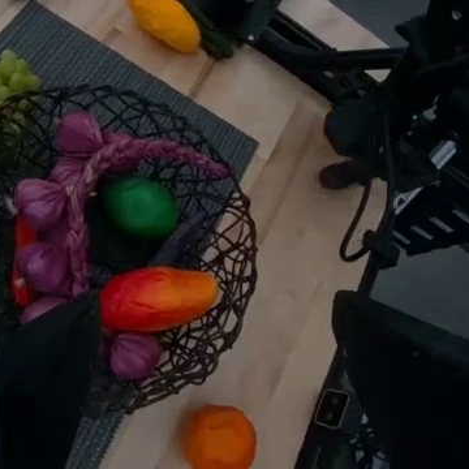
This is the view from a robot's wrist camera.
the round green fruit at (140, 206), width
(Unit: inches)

~3.5 in.

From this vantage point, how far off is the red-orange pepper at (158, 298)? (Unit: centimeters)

~38.5 cm.

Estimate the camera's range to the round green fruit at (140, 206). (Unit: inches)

~17.2 in.

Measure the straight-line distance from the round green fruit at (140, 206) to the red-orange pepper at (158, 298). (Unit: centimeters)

~10.4 cm.

